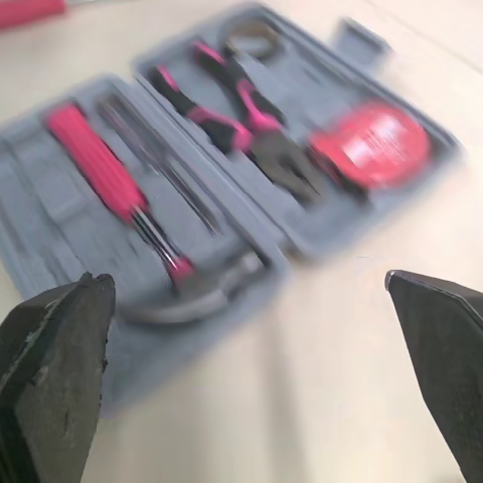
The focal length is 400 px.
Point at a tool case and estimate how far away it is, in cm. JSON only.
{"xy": [54, 233], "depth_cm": 22.2}
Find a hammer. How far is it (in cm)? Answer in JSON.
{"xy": [201, 294], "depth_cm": 19.7}
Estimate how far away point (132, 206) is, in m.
0.219
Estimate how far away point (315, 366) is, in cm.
19.4
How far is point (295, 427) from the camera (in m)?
0.181
